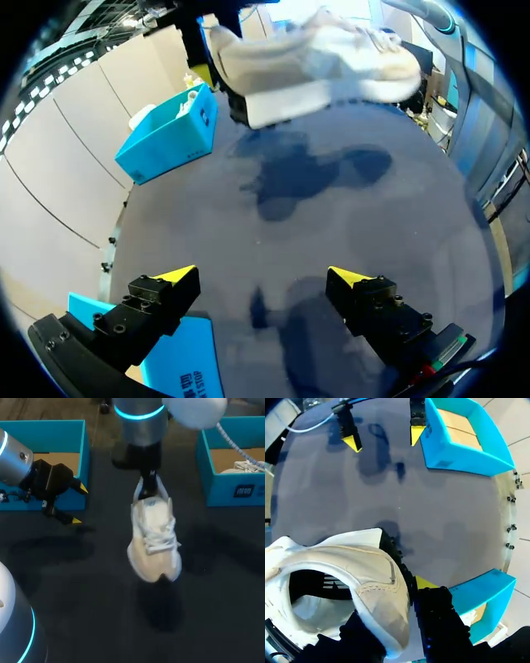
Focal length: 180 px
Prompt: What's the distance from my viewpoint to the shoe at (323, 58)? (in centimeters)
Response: 11.1

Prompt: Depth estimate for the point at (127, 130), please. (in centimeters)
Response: 170.7

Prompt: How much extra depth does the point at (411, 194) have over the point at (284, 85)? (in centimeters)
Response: 11.4

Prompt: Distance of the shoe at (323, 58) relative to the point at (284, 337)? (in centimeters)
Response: 32.5

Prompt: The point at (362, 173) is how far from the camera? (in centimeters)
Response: 30.6

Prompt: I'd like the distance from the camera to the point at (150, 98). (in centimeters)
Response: 178.9

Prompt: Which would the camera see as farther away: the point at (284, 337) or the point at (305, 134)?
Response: point at (305, 134)

